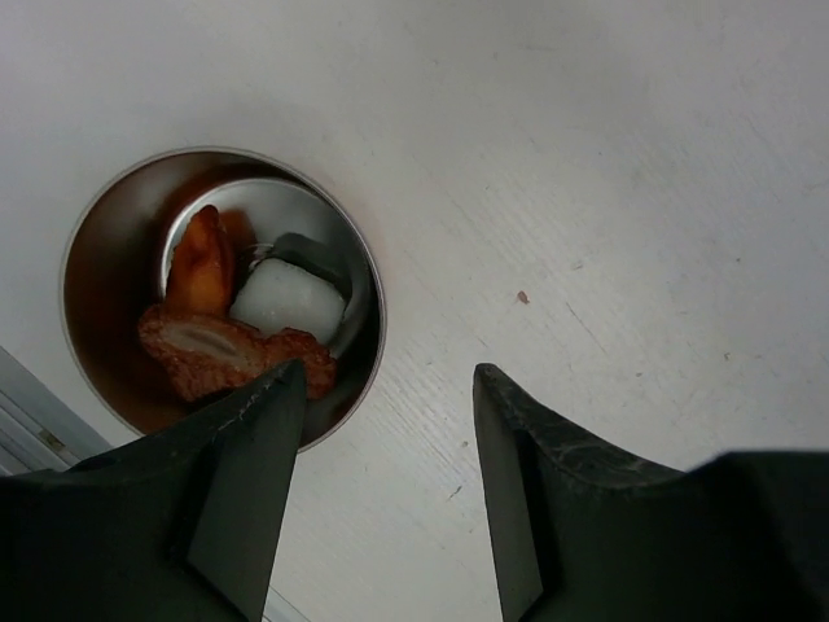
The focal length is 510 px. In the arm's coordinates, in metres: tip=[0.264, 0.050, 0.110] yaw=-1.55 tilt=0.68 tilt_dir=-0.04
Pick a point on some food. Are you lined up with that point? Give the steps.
Food: pixel (280, 297)
Where the gripper would land if it went straight down: (386, 315)
Error right in the image ≈ -0.043 m
Error up in the image ≈ 0.013 m
Image right, in the arm's axes = (cos(yaw), sin(yaw)) = (cos(-1.55), sin(-1.55)) = (0.021, -1.000)
Image up, in the arm's axes = (-sin(yaw), cos(yaw)) = (1.000, 0.021)
Move = error right × image right + error up × image up = -0.043 × (0.021, -1.000) + 0.013 × (1.000, 0.021) = (0.012, 0.043) m
Goal = tip + move = (0.264, 0.050) + (0.012, 0.043) = (0.276, 0.093) m
Length of the move = √(0.012² + 0.043²) = 0.045 m
Lined up (within 0.02 m)? 0.045 ≥ 0.02, so no
